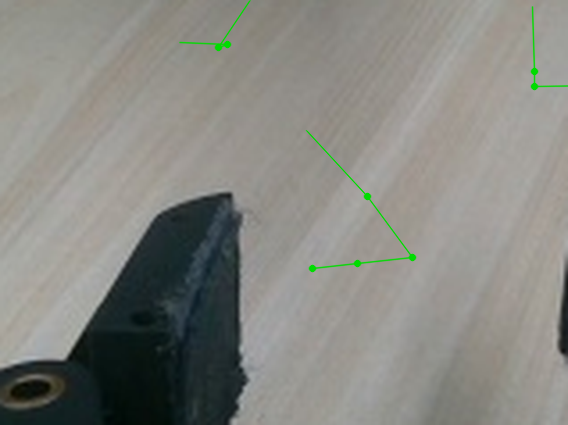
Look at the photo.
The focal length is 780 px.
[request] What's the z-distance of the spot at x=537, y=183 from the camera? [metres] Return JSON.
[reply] {"value_m": 0.184}
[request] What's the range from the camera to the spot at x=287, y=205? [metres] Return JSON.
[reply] {"value_m": 0.186}
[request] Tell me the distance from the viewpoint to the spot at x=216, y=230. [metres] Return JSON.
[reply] {"value_m": 0.095}
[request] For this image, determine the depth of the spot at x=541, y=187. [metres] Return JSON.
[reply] {"value_m": 0.183}
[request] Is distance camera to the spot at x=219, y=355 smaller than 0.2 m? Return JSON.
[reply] {"value": true}
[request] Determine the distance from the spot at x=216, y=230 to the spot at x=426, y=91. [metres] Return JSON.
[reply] {"value_m": 0.123}
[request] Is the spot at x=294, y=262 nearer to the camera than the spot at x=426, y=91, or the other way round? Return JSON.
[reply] {"value": "spot at x=294, y=262"}
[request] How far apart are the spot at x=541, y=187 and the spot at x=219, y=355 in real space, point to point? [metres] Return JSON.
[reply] {"value_m": 0.118}
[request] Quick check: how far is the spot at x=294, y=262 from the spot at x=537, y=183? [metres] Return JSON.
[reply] {"value_m": 0.062}
